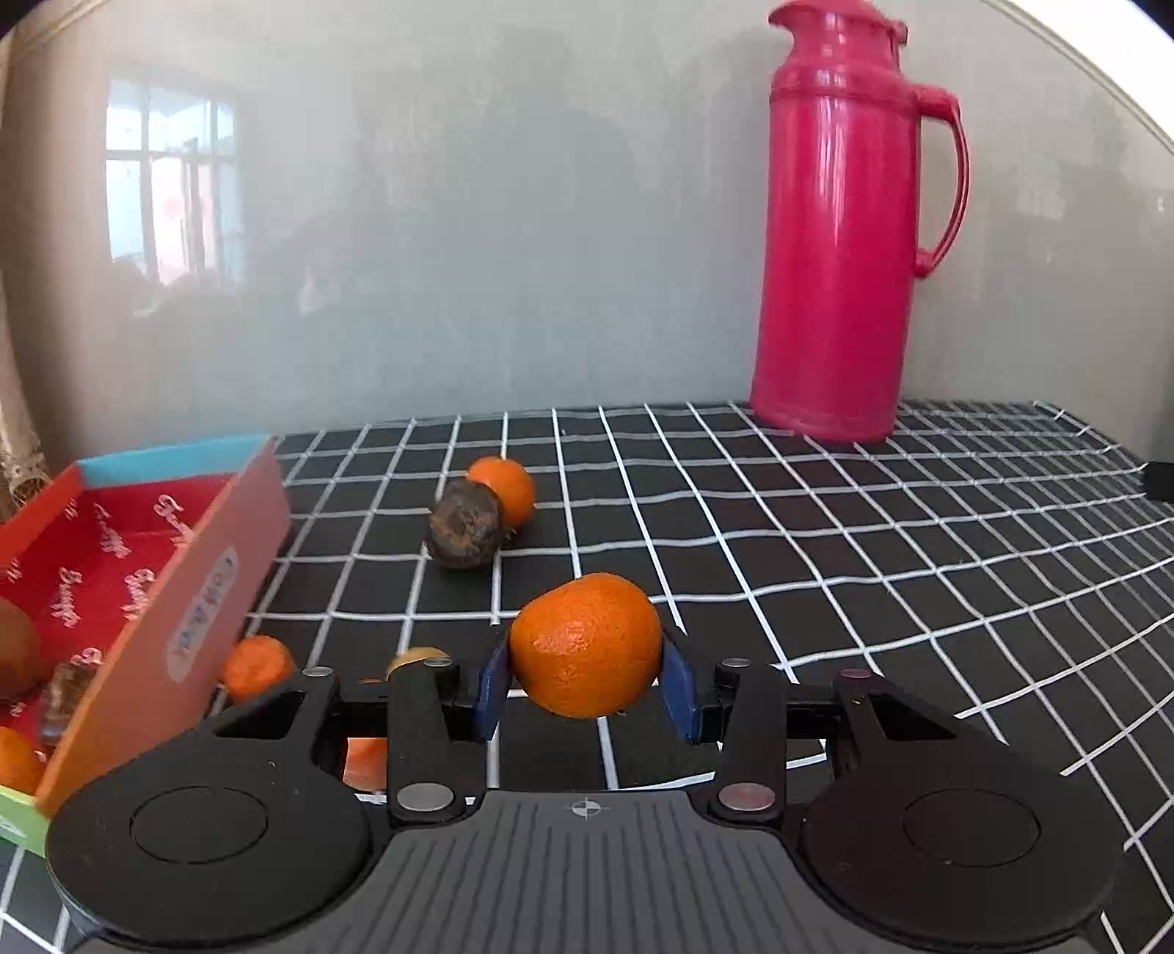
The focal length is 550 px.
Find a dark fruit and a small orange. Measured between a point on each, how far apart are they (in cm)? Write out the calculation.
Dark fruit: at (464, 523), depth ~ 25.2 cm
Small orange: at (507, 487), depth ~ 27.5 cm
Offset across the image ~ 2.4 cm
Depth offset = 27.5 - 25.2 = 2.3 cm
Total distance = sqrt(offset across the image**2 + depth offset**2) = sqrt(2.4**2 + 2.3**2) = 3.3 cm
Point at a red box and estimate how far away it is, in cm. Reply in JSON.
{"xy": [158, 587], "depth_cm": 14.8}
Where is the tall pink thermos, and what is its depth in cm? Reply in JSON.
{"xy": [843, 243], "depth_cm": 33.8}
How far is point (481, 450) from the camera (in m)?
0.384
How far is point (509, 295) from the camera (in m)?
0.431
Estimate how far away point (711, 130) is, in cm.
37.9
